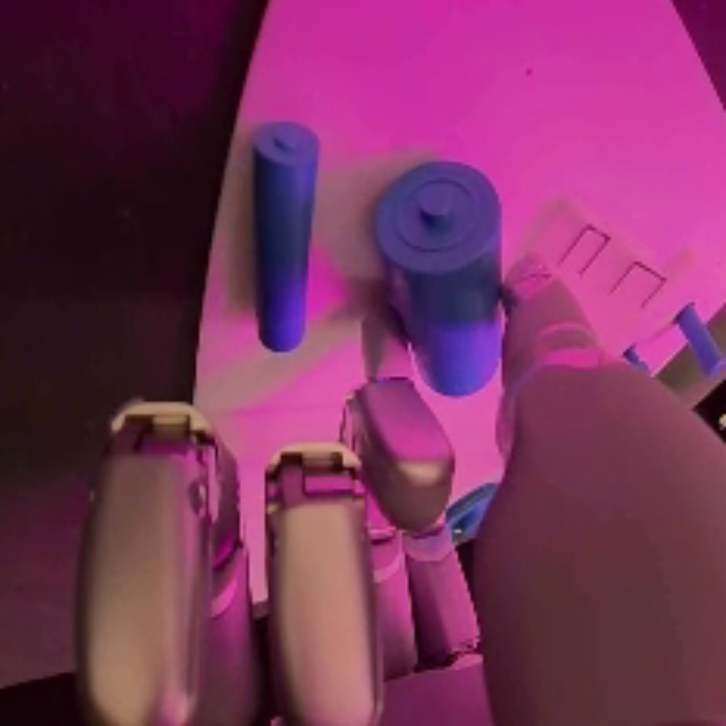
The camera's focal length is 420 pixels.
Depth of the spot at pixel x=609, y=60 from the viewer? 9.8cm
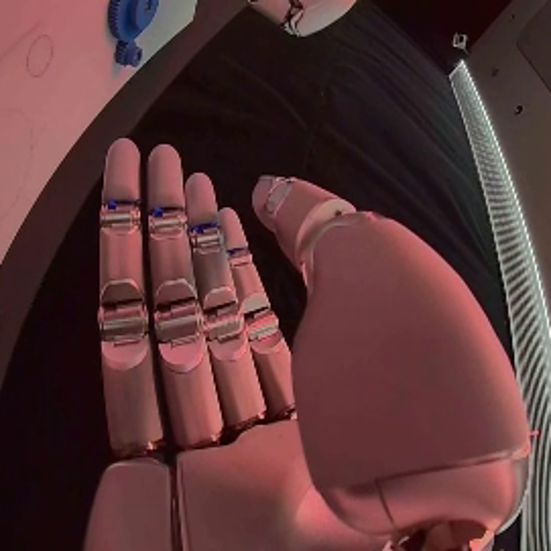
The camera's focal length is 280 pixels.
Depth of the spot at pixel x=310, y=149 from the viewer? 94.8cm
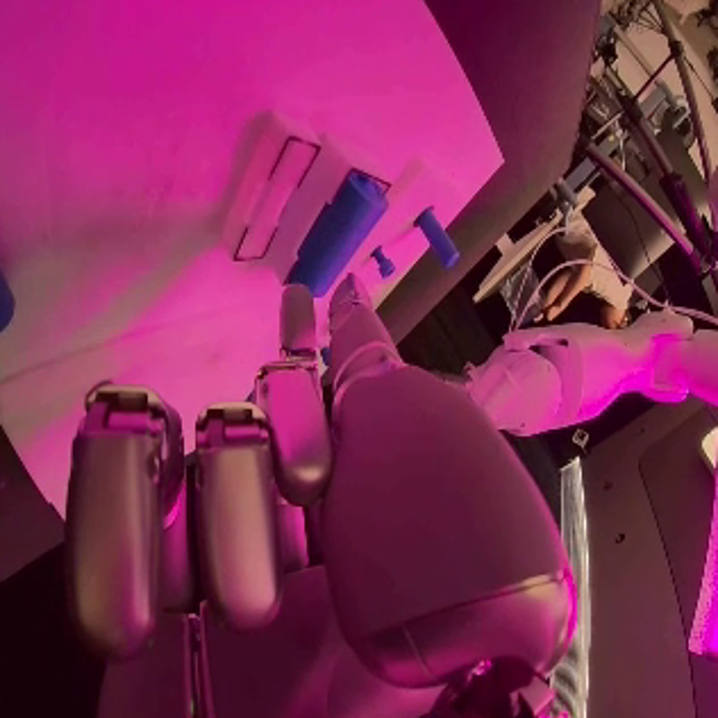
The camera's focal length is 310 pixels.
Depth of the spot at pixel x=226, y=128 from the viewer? 9.0cm
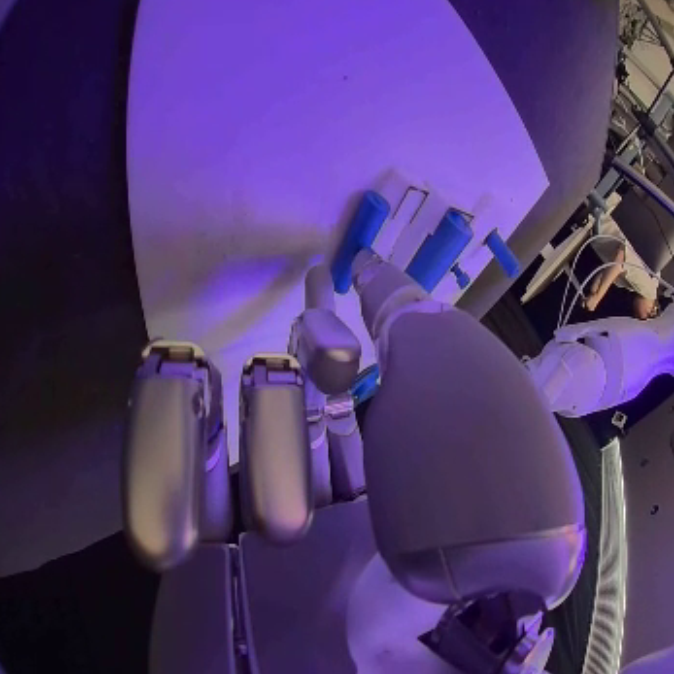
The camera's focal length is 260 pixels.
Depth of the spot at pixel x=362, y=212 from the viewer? 12.0cm
